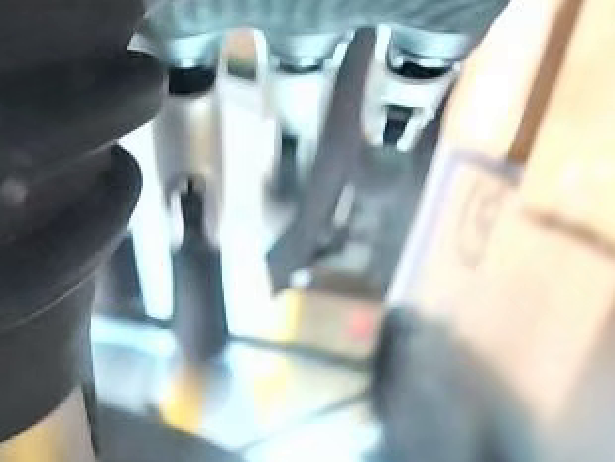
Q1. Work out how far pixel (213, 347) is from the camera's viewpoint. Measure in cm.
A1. 19.5 centimeters

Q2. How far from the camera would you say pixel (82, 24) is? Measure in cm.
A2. 5.4 centimeters

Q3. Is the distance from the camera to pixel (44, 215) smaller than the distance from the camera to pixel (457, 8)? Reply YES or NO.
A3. YES

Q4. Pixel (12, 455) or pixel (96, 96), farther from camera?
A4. Pixel (12, 455)

